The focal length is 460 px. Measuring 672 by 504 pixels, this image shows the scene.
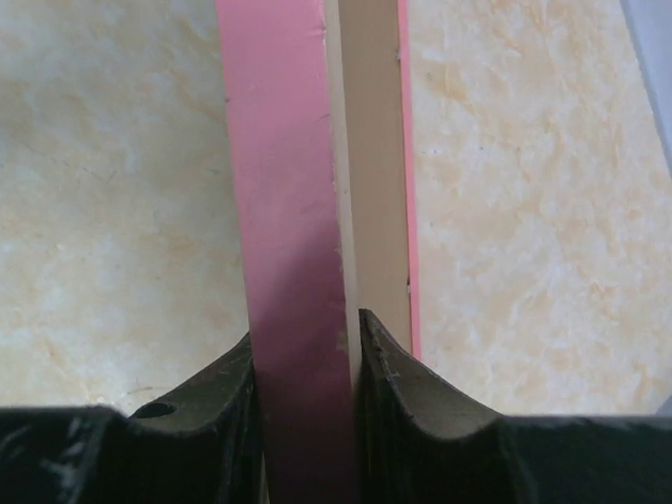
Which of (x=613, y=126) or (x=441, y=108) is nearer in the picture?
(x=441, y=108)

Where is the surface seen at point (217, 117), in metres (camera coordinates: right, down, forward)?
(-0.088, -0.100, 0.342)

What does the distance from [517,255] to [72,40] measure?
0.431 meters

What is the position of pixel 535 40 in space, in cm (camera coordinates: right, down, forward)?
(19.8, -21.0, 45.7)

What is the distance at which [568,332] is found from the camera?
1.752ft

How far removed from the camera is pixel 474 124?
1.443 feet

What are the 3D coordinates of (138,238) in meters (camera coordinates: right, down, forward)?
(-0.141, -0.010, 0.330)

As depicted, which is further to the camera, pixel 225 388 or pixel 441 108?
pixel 441 108

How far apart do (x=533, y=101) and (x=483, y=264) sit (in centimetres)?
17.3

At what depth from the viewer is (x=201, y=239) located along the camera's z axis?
34.9 cm

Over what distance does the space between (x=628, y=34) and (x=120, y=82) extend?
52.8 centimetres

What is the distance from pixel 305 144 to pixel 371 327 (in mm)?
54

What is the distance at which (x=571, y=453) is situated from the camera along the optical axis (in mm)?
32

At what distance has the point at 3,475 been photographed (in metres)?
0.030

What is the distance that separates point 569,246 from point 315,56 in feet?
1.660

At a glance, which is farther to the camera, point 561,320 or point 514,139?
point 561,320

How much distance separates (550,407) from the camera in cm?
53.8

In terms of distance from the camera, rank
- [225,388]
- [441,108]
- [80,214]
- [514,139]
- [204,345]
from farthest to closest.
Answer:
[514,139] > [441,108] > [204,345] > [80,214] > [225,388]

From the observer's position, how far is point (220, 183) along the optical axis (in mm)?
350

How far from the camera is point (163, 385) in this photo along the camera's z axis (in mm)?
350

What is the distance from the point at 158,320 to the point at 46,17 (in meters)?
0.213

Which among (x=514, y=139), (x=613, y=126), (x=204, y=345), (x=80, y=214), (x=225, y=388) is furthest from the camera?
(x=613, y=126)

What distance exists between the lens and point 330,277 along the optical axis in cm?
9.6
